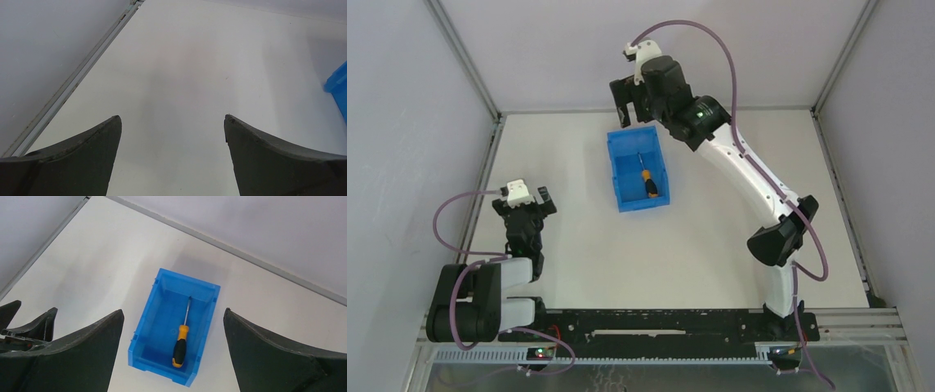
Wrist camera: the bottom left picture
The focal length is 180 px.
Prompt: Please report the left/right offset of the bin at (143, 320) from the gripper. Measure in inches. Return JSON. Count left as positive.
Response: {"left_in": 2.6}

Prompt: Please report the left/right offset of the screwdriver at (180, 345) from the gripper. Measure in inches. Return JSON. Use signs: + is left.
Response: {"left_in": -0.6}

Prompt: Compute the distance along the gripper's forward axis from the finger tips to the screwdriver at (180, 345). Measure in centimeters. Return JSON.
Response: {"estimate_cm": 9.7}

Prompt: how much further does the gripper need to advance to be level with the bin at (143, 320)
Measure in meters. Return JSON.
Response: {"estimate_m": 0.116}

